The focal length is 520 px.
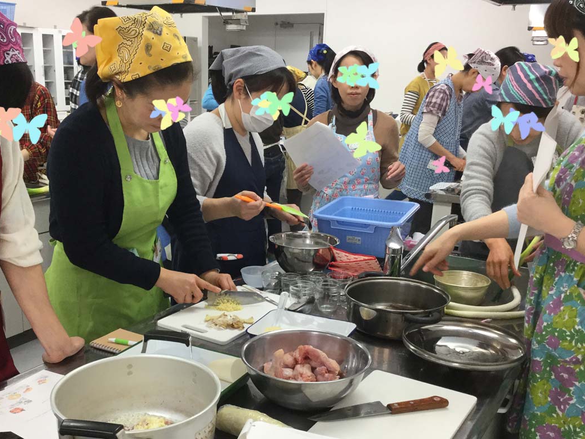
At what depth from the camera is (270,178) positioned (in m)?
2.60

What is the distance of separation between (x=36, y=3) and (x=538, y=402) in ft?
20.4

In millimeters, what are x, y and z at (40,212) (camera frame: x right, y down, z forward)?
(-1665, -44, 3393)

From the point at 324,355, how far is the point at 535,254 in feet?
2.41

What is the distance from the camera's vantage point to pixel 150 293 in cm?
175

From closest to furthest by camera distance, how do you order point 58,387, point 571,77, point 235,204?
point 58,387, point 571,77, point 235,204

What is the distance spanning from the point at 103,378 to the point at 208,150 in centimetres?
124

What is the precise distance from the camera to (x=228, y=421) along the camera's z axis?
1.00 meters

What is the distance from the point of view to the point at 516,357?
4.22 feet

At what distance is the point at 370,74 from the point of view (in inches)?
112

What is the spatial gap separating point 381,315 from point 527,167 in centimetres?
117

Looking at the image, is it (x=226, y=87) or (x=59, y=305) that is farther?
(x=226, y=87)

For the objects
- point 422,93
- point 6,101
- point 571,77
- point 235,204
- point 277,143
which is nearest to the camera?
point 6,101

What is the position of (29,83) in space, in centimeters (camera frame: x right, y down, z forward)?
(-55, -29, 108)

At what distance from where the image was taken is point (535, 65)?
2121 mm

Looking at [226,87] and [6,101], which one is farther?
[226,87]

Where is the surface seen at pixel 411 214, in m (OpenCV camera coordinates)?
(0.51, -0.02, 2.27)

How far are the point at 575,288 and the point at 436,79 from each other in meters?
2.82

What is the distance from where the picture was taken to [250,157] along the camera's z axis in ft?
7.36

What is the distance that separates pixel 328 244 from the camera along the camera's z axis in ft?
6.80

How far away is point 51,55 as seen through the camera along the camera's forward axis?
18.6 feet

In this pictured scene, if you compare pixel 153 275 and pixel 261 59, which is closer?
pixel 153 275

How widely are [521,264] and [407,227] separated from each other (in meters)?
0.55
